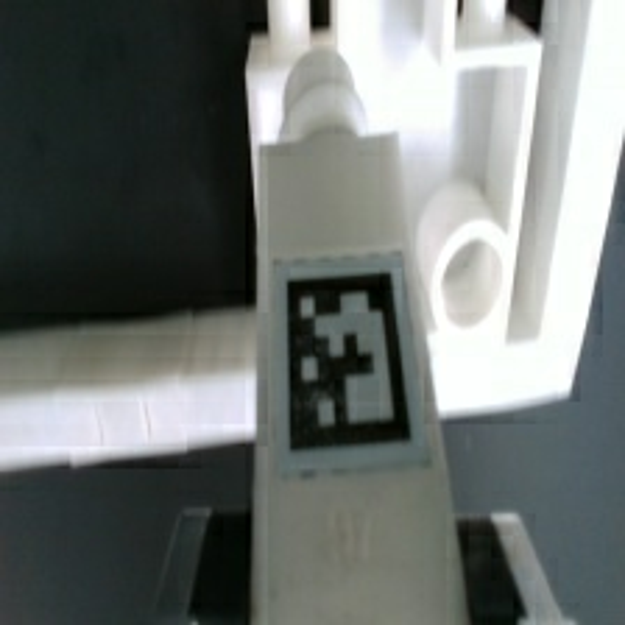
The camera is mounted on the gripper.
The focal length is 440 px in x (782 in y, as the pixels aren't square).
more distant of the spot at (207, 255) / the spot at (121, 556)	the spot at (121, 556)
camera depth of the spot at (506, 481)	10.1 inches
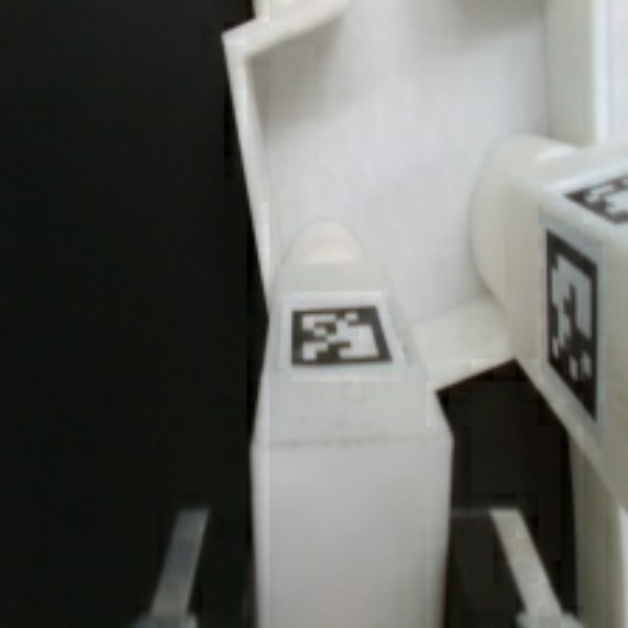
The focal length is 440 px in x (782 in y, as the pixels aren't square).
more distant of the spot at (343, 273) / the spot at (494, 222)	the spot at (494, 222)
camera depth of the spot at (35, 82)	5.7 inches
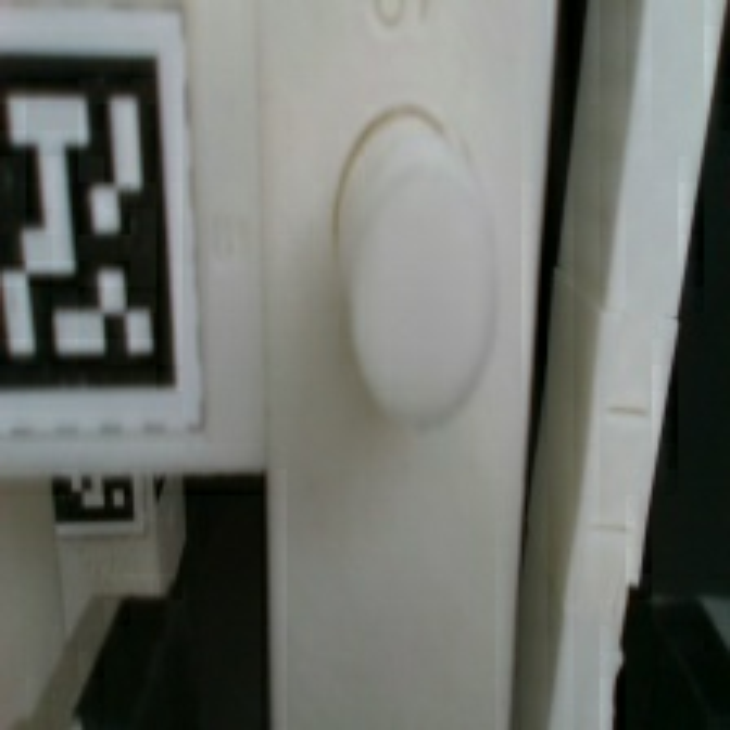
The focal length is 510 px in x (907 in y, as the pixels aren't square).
more distant of the spot at (692, 105) / the spot at (552, 633)	the spot at (552, 633)
camera depth of the spot at (575, 633)	5.8 inches
